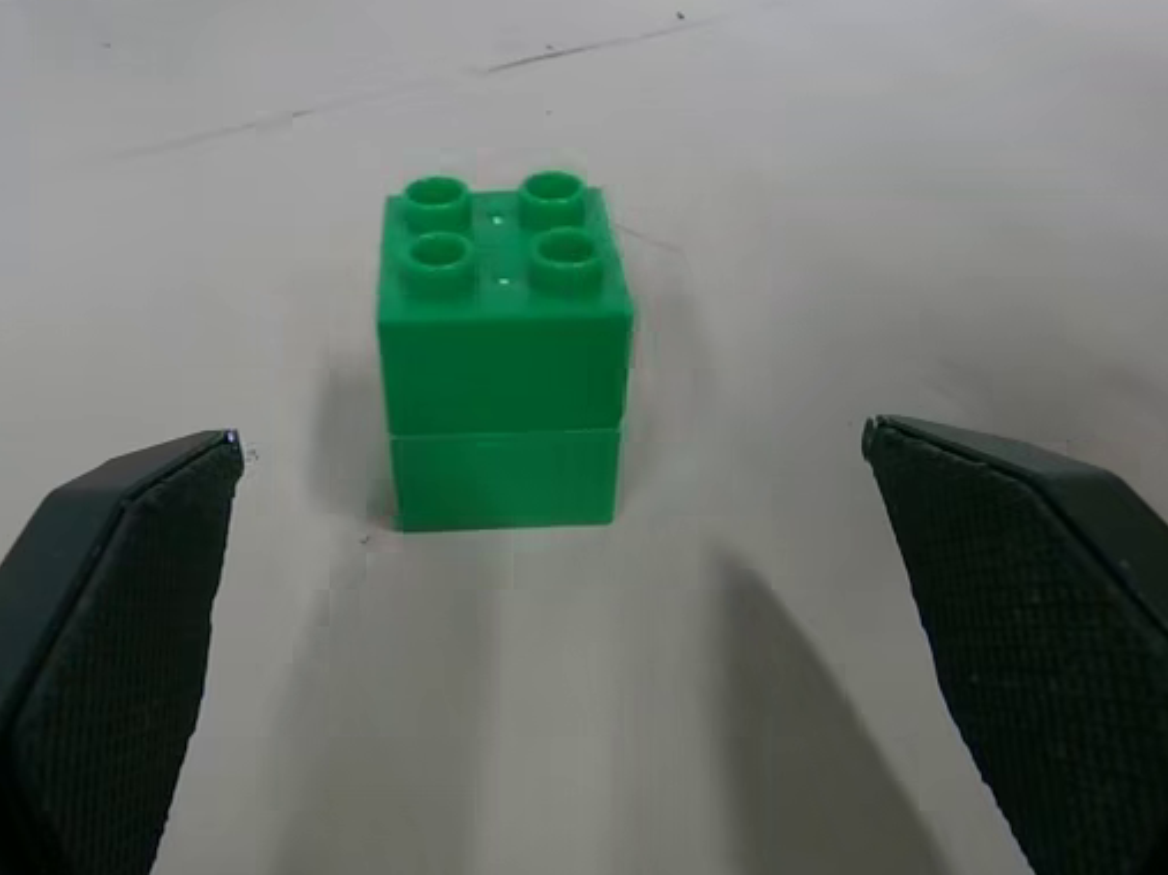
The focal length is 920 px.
Is the studded green cube's width bigger than 0.5 inches? Format: JSON
Answer: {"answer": true}
How far from the camera would you say the studded green cube is? Give it in inches. Format: JSON
Answer: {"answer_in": 4.3}
